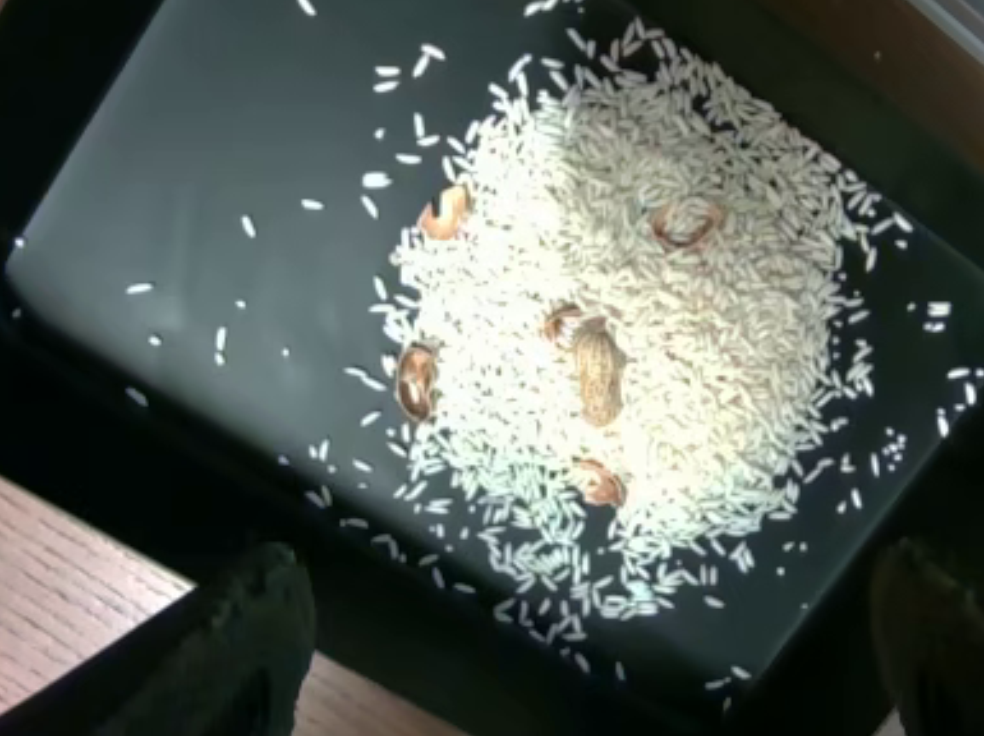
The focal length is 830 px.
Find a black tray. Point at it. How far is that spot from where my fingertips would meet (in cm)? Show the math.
Where the fingertips would meet: at (578, 586), depth: about 9.5 cm
Black tray: at (213, 129), depth: about 21.5 cm
Forward = object depth - fingertip depth = 21.5 - 9.5 = 12.0 cm
Right of the fingertips: about -9.6 cm
Down from the fingertips: about -7.6 cm
Total distance = sqrt(forward^2 + right^2 + down^2) = sqrt(12.0^2 + (-9.6)^2 + (-7.6)^2) = 17.1 cm
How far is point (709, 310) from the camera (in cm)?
23.1
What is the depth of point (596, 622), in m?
0.072
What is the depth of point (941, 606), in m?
0.077
